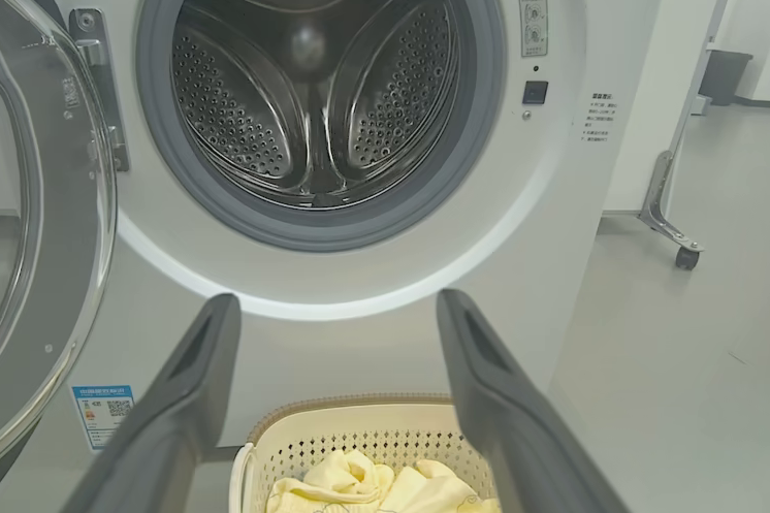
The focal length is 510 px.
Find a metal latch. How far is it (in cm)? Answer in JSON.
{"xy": [86, 24], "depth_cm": 41.0}
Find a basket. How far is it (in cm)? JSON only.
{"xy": [397, 426], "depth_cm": 54.8}
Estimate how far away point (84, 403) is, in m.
0.564
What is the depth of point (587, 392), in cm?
74.7
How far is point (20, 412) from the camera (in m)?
0.254
